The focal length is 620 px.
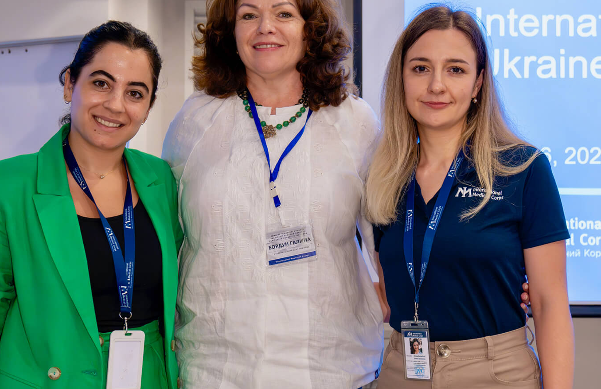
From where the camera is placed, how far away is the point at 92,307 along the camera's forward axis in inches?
50.4

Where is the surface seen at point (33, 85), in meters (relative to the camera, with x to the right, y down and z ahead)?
(-1.37, -0.56, 3.16)

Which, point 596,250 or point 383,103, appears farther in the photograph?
point 596,250

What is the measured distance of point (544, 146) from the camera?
317 centimetres

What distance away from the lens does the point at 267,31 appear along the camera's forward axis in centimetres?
157

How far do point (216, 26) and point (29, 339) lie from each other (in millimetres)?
955

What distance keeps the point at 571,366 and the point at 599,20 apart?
2.36m

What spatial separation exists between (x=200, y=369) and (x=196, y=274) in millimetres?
226

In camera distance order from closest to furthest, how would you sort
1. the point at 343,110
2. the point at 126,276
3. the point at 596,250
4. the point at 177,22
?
1. the point at 126,276
2. the point at 343,110
3. the point at 596,250
4. the point at 177,22

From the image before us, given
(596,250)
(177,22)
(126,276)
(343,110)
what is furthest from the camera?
(177,22)

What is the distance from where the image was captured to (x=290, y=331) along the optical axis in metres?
1.42

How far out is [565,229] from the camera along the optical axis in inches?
53.6

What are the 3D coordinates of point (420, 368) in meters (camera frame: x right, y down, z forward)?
(0.26, 0.38, 1.36)

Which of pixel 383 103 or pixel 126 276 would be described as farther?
pixel 383 103

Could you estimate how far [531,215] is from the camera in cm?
137

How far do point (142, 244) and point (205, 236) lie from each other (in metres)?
0.16

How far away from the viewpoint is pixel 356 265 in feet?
5.25

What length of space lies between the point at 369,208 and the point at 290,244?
8.6 inches

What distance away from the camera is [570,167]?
3.19 metres

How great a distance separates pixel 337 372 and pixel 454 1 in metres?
2.21

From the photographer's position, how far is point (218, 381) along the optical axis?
1416mm

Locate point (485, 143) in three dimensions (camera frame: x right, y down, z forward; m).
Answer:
(0.43, -0.12, 1.46)

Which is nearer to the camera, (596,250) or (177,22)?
(596,250)
